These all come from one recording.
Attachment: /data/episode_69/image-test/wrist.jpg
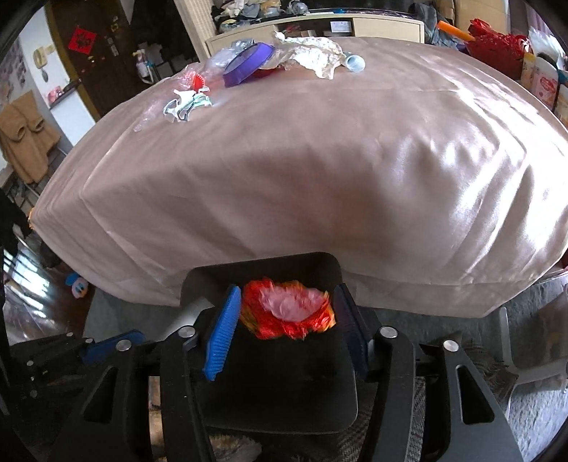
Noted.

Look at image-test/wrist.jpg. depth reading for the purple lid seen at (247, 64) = 18.6 cm.
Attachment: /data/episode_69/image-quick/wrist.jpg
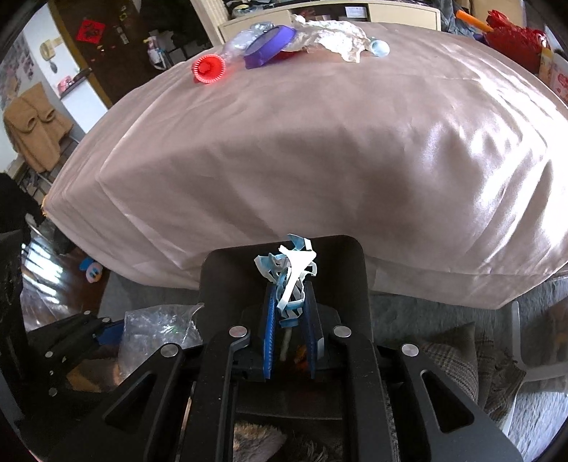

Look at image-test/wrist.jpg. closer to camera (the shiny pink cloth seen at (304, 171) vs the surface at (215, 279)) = The shiny pink cloth seen at (304, 171).
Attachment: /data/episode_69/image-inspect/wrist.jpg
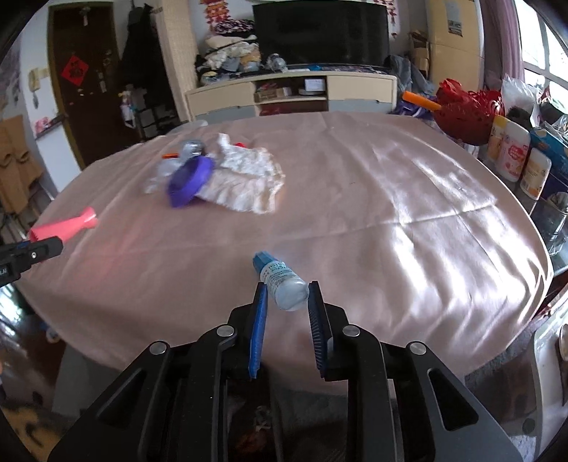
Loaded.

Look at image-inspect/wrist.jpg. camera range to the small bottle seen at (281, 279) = 11.9 cm.
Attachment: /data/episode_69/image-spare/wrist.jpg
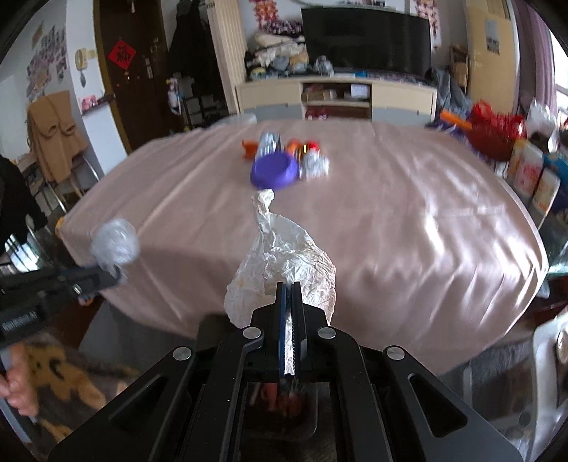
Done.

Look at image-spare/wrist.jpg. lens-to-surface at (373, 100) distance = 126.5 cm.
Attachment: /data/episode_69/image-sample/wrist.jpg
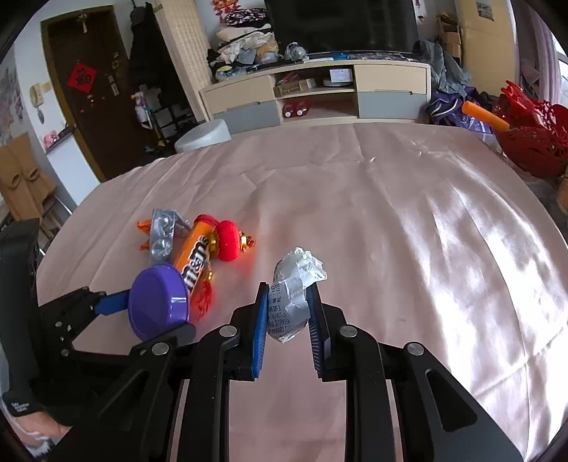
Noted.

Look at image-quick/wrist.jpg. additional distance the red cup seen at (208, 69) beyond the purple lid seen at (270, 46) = 2.9 cm.
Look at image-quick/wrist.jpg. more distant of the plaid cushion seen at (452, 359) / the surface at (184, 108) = The plaid cushion seen at (452, 359).
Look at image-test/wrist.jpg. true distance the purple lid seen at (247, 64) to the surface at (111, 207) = 20.3 cm.
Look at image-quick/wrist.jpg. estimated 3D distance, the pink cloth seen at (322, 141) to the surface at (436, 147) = 6.7 cm.
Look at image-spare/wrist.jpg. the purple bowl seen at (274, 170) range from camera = 31.2 cm.
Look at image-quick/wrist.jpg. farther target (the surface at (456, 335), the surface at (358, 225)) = The surface at (456, 335).
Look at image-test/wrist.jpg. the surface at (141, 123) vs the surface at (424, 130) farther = The surface at (141, 123).
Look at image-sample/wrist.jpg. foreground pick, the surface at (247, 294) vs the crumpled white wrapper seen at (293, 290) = The crumpled white wrapper seen at (293, 290).
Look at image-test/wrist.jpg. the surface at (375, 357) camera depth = 6.7 cm.
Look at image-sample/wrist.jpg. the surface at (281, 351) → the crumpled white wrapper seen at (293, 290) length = 5.7 cm.
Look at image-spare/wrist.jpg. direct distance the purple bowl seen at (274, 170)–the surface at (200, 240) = 14.2 cm.
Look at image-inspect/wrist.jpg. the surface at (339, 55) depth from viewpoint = 133.5 cm.
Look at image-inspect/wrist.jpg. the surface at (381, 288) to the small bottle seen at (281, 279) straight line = 7.3 cm.
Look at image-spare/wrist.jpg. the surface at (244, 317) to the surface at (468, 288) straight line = 23.2 cm.
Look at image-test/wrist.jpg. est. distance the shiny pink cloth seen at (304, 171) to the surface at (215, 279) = 19.3 cm.
